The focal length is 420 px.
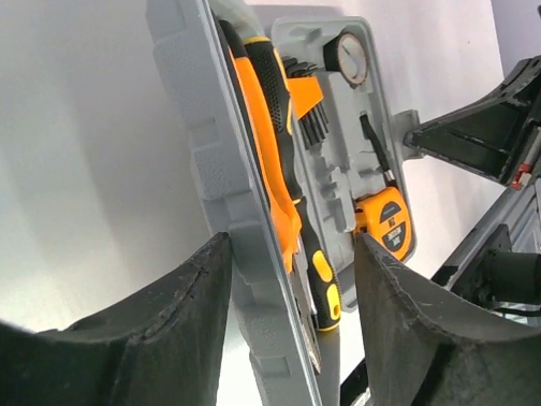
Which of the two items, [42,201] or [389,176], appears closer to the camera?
[42,201]

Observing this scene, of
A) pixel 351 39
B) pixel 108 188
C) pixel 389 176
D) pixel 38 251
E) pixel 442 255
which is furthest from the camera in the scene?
pixel 442 255

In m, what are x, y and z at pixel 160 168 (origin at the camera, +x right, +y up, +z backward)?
(-0.056, 0.018, -0.218)

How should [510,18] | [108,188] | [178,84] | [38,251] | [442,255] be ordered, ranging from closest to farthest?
[178,84], [38,251], [108,188], [442,255], [510,18]

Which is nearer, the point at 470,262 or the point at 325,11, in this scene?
the point at 325,11

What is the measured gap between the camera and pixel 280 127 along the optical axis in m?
0.171

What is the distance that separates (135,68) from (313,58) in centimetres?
13.4

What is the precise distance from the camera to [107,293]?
0.197m

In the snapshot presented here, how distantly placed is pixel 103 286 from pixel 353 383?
220mm

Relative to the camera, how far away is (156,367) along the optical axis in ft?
0.229

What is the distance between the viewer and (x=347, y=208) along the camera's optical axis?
0.276 metres

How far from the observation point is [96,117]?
7.73 inches

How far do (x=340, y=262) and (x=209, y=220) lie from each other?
164 millimetres

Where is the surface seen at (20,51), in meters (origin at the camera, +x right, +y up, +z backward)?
(-0.103, 0.063, -0.176)

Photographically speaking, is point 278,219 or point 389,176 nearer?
point 278,219

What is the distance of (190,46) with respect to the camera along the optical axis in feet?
0.424

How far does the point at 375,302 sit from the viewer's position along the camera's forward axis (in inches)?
4.15

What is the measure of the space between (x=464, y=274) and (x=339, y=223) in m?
0.272

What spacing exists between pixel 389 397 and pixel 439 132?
0.893 feet

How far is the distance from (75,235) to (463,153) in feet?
0.903

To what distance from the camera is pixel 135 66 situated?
21.1 centimetres

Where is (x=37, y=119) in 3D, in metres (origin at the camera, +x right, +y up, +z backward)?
(-0.097, 0.035, -0.180)

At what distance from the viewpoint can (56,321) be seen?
18.2 cm
